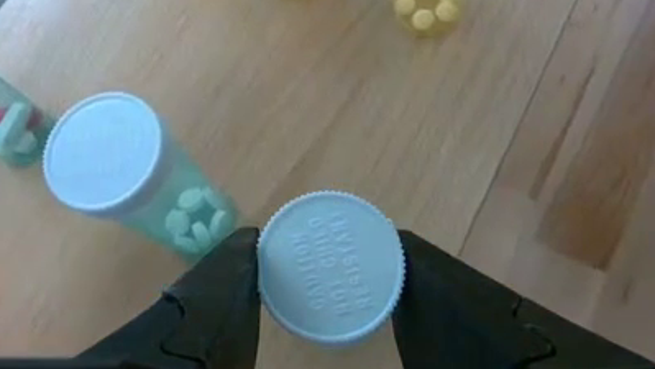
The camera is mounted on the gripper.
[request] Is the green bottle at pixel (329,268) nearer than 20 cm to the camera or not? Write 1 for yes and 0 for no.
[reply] 1
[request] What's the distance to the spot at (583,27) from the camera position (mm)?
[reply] Around 326 mm.
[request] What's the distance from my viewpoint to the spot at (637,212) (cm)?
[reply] Around 29.0 cm.
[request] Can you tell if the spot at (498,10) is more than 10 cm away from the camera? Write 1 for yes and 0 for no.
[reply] 1
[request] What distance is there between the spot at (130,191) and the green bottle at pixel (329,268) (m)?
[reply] Around 0.043 m.
